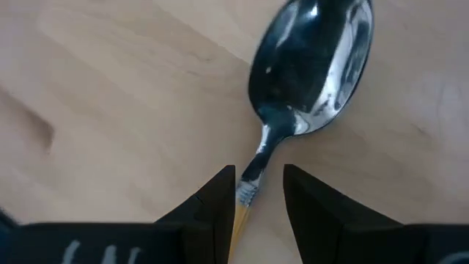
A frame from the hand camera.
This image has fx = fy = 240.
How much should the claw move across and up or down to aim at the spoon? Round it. right 2 centimetres, up 5 centimetres
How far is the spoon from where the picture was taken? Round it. 9 centimetres
